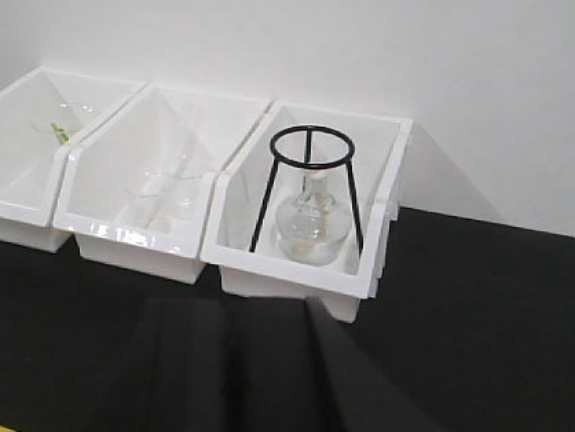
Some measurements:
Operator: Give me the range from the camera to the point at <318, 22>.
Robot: 72.1 centimetres from the camera.
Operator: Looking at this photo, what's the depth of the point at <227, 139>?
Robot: 81.9 centimetres or so.
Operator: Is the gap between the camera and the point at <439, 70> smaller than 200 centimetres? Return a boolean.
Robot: true
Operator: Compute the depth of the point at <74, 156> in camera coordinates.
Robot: Maybe 66.7 centimetres.
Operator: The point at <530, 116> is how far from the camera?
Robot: I'd estimate 71.6 centimetres.
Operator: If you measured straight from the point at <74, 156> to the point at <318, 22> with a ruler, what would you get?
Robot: Close to 29.3 centimetres.
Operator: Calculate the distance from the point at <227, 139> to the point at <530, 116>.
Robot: About 33.6 centimetres.
